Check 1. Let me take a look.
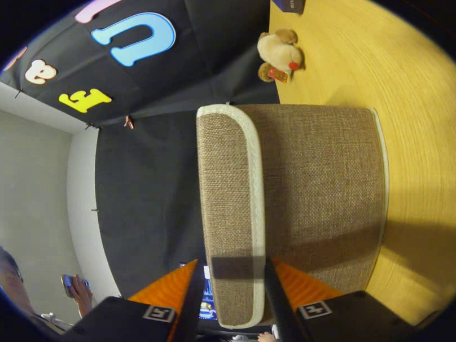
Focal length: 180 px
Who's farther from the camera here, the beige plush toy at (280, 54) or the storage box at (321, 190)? beige plush toy
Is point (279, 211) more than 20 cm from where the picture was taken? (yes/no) no
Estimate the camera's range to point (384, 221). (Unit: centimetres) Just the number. 12.1
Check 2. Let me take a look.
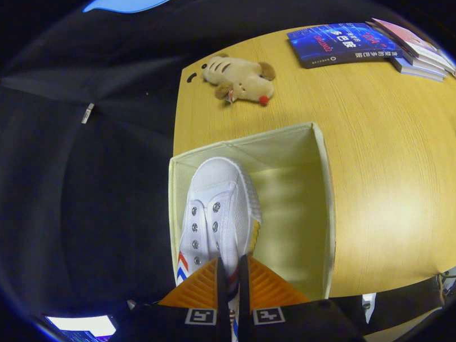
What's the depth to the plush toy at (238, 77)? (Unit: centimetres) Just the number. 36.8
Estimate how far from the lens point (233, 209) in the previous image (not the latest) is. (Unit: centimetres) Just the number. 12.2
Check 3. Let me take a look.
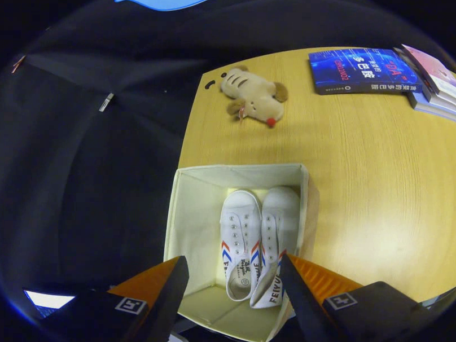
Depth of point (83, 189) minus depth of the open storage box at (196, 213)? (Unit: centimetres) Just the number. 34.8
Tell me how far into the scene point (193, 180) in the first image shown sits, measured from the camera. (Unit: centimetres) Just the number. 108.8
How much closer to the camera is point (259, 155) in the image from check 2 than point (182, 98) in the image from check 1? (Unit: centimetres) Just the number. 84.5
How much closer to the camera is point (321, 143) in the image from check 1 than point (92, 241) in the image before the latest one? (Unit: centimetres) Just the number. 48.9
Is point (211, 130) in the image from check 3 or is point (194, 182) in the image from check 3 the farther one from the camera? point (211, 130) in the image from check 3
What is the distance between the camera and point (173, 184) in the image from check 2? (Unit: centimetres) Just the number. 25.2
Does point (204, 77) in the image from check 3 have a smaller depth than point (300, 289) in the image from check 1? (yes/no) no
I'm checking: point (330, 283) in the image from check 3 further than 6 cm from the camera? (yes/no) yes
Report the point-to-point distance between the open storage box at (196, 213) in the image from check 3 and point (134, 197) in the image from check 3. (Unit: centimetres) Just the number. 69.7
